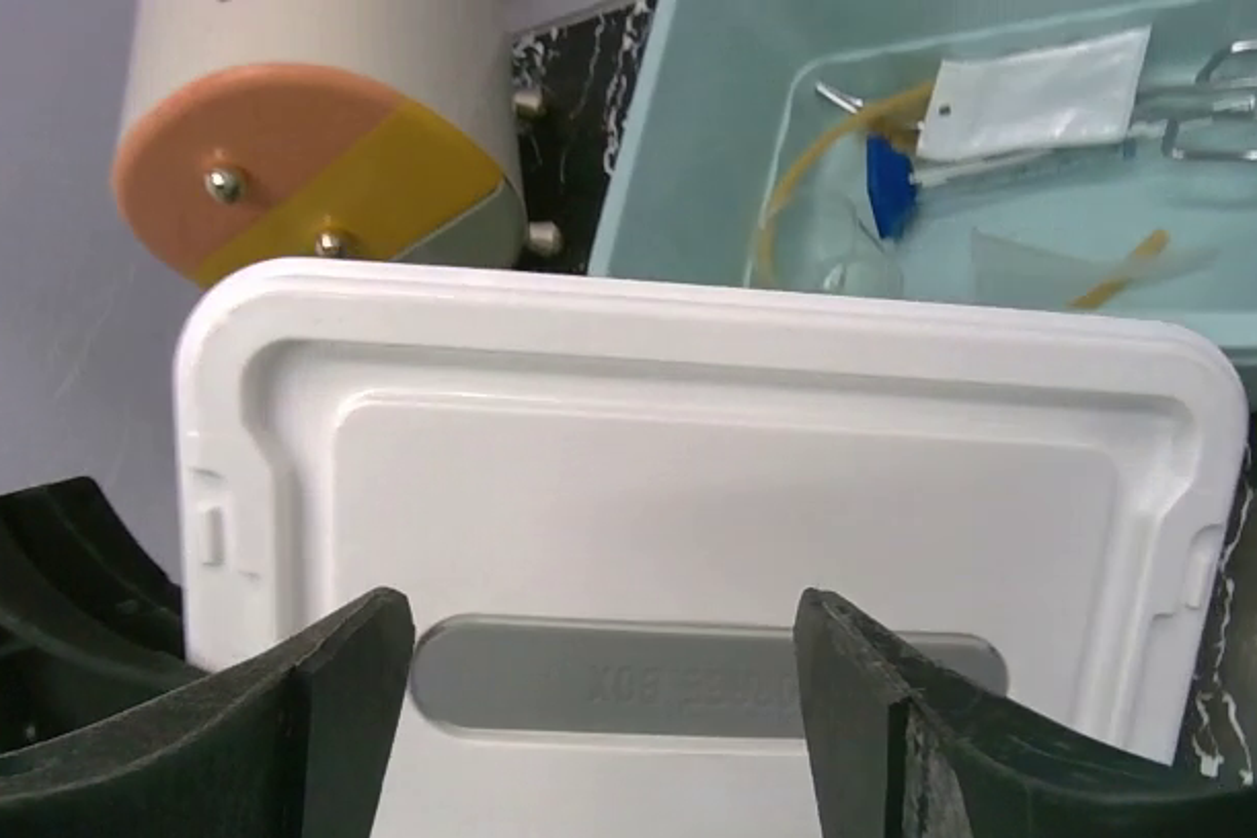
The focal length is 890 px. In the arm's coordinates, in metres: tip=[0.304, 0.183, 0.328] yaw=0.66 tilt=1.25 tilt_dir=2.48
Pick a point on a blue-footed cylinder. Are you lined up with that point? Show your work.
Blue-footed cylinder: at (884, 196)
Spot straight below the gripper: (1042, 706)
Gap right in the picture: about -0.033 m
Gap up in the picture: about 0.254 m
Picture right, in the arm's axes = (cos(yaw), sin(yaw)) = (cos(0.66), sin(0.66)) = (0.790, 0.613)
Picture up, in the arm's axes = (-sin(yaw), cos(yaw)) = (-0.613, 0.790)
Move = gap right * picture right + gap up * picture up = -0.033 * (0.790, 0.613) + 0.254 * (-0.613, 0.790) = (-0.182, 0.180) m
New position = tip + move = (0.304, 0.183) + (-0.182, 0.180) = (0.122, 0.363) m
Length of the move = sqrt((-0.182)^2 + 0.180^2) = 0.256 m
Lined up (within 0.02 m)? 0.256 >= 0.02, so no
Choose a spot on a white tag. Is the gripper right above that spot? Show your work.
White tag: at (1034, 93)
Spot straight below the gripper: (1042, 706)
Gap right in the picture: about 0.043 m
Gap up in the picture: about 0.283 m
Picture right, in the arm's axes = (cos(yaw), sin(yaw)) = (cos(0.66), sin(0.66)) = (0.790, 0.613)
Picture up, in the arm's axes = (-sin(yaw), cos(yaw)) = (-0.613, 0.790)
Move = gap right * picture right + gap up * picture up = 0.043 * (0.790, 0.613) + 0.283 * (-0.613, 0.790) = (-0.140, 0.250) m
New position = tip + move = (0.304, 0.183) + (-0.140, 0.250) = (0.164, 0.433) m
Length of the move = sqrt((-0.140)^2 + 0.250^2) = 0.287 m
Lined up (within 0.02 m)? 0.287 >= 0.02, so no
